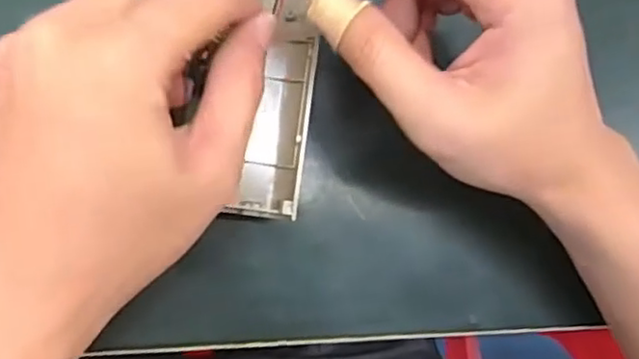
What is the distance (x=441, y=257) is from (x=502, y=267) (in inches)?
1.10

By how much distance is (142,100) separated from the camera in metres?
0.176

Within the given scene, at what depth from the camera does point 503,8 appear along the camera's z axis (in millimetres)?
200

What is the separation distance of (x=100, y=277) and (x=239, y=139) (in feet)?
0.191

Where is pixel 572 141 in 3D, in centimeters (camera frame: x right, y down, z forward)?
(8.6, -1.3, 23.0)

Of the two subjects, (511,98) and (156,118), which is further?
(511,98)

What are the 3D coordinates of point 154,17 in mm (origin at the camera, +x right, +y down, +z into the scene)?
(-46, -45, 180)

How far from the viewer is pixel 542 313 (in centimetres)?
30.6

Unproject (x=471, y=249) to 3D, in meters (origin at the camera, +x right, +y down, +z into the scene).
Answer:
(0.071, 0.033, 0.318)

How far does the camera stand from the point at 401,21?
0.806 feet

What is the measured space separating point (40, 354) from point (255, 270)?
0.104 m

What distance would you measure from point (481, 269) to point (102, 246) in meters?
0.190

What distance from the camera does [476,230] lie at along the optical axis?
1.054 ft

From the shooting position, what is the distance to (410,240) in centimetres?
31.7

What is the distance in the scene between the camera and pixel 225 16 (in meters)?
0.197

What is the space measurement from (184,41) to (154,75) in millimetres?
15

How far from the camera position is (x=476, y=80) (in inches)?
8.44

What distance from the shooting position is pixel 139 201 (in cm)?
18.5

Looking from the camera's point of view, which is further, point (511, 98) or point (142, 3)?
point (511, 98)

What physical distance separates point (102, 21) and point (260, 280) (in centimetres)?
14.0
